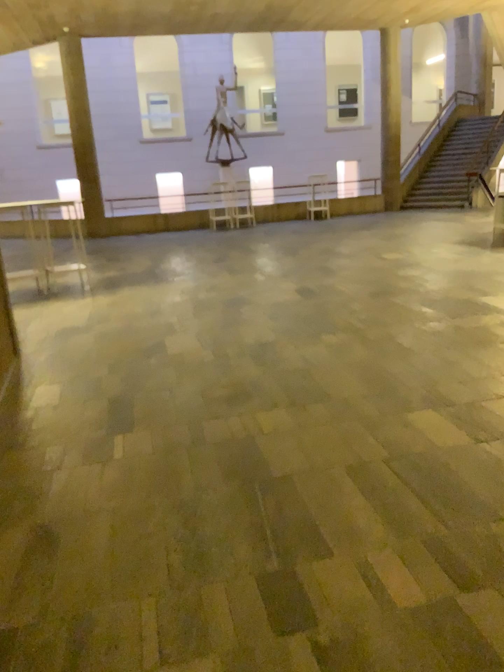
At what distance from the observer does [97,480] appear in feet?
8.98

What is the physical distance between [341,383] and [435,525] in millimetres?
1590

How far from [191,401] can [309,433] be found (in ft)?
2.90

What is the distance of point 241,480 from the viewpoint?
8.69 feet

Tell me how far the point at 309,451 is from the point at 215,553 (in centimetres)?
88

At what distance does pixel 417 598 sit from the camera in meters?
1.86

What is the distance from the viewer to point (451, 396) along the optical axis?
11.3 ft

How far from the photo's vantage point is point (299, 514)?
236cm

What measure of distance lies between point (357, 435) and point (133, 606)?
1.50 metres

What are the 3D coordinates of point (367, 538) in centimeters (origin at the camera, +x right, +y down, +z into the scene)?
(45, 81, 218)

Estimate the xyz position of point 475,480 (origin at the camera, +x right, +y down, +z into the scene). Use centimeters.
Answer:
(100, 68, 252)

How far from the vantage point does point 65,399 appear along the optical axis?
3799 millimetres

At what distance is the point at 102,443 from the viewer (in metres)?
3.12

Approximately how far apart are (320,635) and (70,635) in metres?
0.80

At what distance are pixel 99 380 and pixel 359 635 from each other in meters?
2.82

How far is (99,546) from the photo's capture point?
7.36 ft

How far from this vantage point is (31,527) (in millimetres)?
2408

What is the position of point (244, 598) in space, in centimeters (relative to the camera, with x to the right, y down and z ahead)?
(-2, 91, 191)
